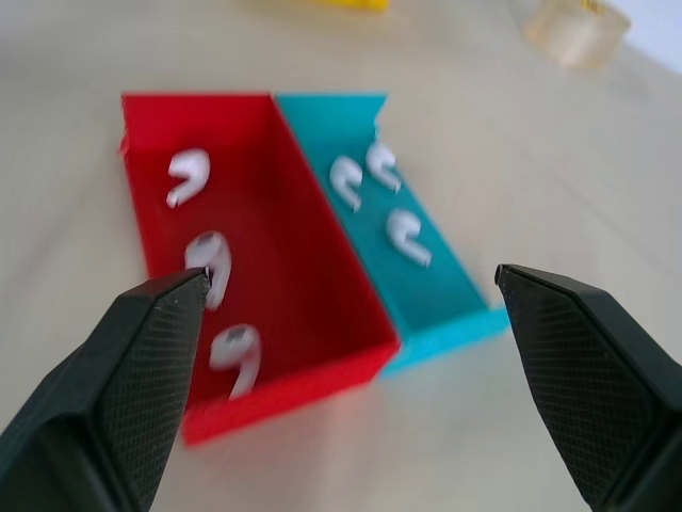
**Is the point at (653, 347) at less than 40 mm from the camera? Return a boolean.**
false

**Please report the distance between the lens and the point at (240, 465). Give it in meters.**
Close to 0.136 m.

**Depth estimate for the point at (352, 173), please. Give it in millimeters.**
Depth: 235 mm.

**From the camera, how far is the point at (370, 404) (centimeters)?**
Close to 16.0 cm.

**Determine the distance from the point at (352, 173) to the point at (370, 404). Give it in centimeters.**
Straight line: 12.7 cm.

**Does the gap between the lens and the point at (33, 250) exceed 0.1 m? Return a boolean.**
true

